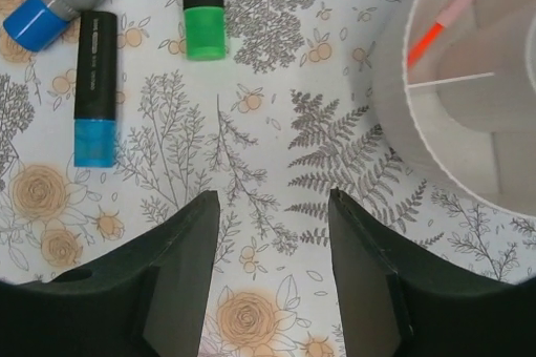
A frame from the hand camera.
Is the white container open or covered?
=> The white container is open at the top.
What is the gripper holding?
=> Nothing
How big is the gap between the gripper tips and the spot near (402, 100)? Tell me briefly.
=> I estimate 89 millimeters.
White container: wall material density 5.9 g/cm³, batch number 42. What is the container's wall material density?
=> The wall material density is 5.9 g/cm³.
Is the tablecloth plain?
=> No, it has a pattern of flowers and leaves.
